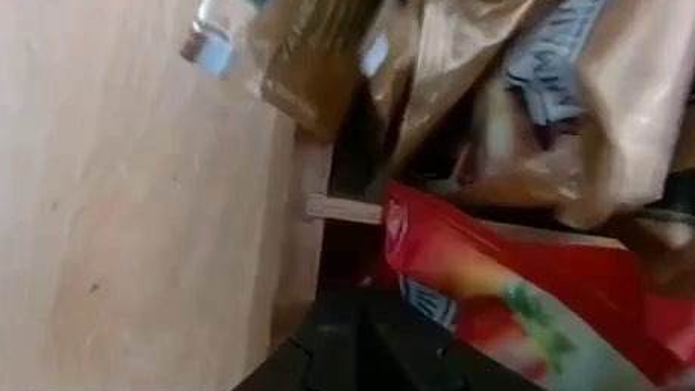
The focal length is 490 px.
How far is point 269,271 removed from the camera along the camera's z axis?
0.14 meters

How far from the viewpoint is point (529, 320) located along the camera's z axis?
8.8 centimetres

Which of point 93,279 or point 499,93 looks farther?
point 93,279

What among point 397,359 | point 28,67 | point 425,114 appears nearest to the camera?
point 397,359

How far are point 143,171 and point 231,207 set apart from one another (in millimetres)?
26

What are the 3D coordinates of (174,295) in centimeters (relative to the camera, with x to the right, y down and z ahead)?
(-4.7, 2.7, 12.8)

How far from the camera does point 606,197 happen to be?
0.253 feet

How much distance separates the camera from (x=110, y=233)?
126 millimetres

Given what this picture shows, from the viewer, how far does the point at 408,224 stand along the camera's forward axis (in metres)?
0.09

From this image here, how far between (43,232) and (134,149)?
0.104 feet

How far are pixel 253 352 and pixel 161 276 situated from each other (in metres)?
0.03

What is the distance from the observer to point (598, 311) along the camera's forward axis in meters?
0.09

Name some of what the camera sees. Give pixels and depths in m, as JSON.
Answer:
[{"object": "tea packets", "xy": [531, 300], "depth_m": 0.089}, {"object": "wooden tray", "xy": [326, 209], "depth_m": 0.133}]

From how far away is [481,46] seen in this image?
84 millimetres

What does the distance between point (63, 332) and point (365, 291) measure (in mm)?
83

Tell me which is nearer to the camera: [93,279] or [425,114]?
[425,114]

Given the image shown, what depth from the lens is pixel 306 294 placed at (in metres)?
0.14

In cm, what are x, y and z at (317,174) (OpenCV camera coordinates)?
(-0.9, -0.6, 14.0)
